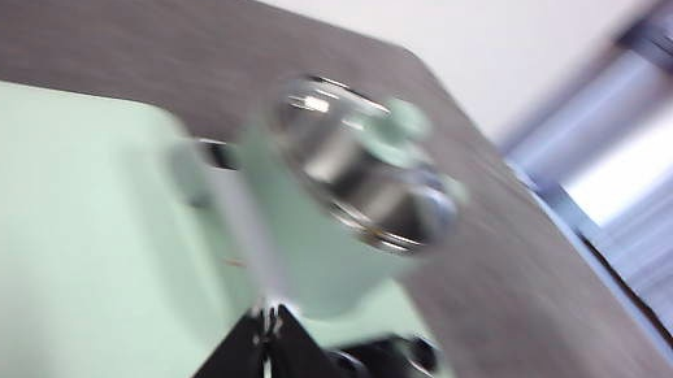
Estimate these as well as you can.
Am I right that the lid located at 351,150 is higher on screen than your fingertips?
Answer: Yep.
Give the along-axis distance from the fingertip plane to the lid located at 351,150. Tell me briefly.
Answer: 10.0 inches along the approach axis.
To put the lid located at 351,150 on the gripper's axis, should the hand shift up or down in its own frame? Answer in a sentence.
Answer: It's down.
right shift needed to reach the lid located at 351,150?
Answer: yep
